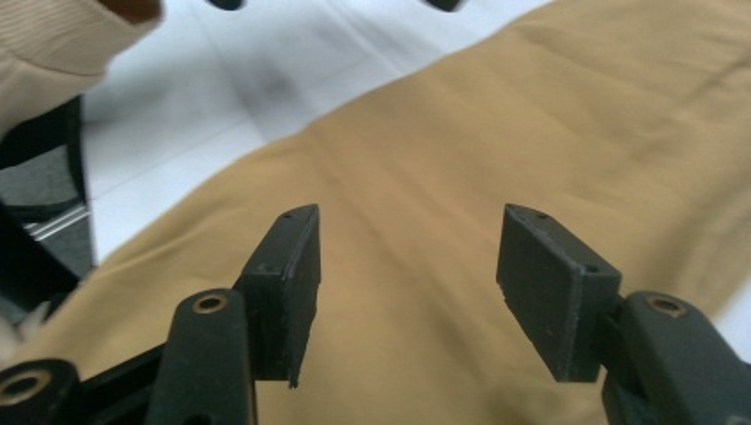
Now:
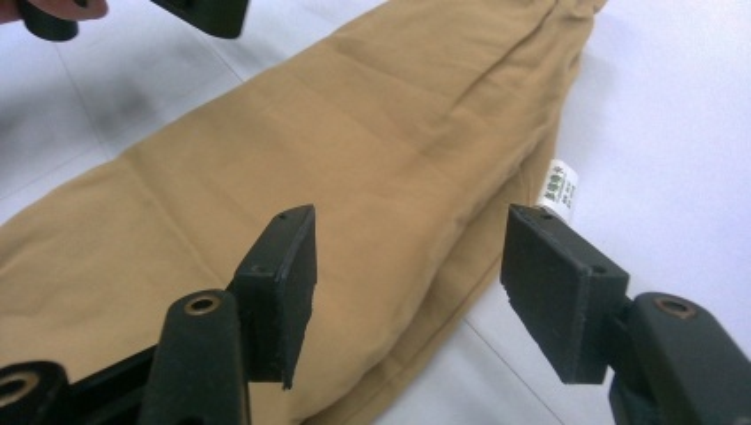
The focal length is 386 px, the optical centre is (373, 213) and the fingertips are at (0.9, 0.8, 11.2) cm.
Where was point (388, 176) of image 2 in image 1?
[593, 178]
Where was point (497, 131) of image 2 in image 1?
[724, 140]
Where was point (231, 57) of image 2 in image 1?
[372, 43]
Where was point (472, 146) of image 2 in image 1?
[694, 154]
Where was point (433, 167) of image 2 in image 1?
[646, 173]
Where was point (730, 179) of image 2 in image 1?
out of view
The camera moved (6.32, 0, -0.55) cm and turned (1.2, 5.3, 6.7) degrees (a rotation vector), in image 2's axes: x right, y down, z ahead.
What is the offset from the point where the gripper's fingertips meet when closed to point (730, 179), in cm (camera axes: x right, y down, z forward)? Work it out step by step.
Match in image 1: out of view, so can't triangulate
Depth by eye ~ 15.6 cm
Right of the camera ~ 14.6 cm
Down from the camera ~ -1.4 cm
From the fingertips = (right, down, depth) - fingertips = (14.6, -1.4, 15.6) - (0.9, 0.8, 11.2) = (13.7, -2.2, 4.4) cm
Between the fingers? no
